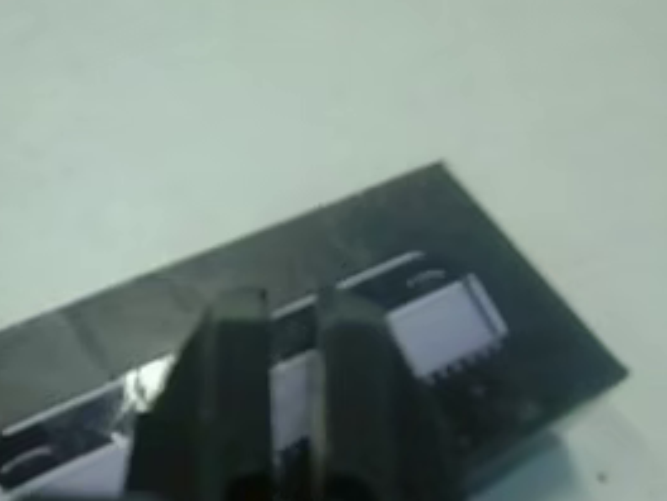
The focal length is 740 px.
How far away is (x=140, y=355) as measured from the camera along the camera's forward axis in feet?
0.36

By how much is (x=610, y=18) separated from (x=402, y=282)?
0.450 feet

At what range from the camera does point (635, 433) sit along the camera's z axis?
0.462ft

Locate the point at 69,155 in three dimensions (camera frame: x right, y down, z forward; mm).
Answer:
(-56, -20, 161)

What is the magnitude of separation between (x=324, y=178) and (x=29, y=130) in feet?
0.21

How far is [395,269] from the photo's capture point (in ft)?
0.41

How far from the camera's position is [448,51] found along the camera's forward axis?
0.20m

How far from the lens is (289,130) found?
17.7 cm

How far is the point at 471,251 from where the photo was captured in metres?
0.13

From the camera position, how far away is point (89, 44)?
184 millimetres

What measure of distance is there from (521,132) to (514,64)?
25 mm

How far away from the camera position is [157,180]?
0.16 m

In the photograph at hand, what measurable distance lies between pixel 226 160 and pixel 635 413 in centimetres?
9.9

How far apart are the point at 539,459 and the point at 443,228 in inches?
1.78

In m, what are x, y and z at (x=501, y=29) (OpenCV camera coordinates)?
(0.044, -0.058, 0.214)

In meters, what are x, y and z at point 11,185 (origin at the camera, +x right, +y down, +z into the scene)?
(-0.066, -0.013, 0.154)

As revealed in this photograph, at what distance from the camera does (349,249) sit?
0.13 meters
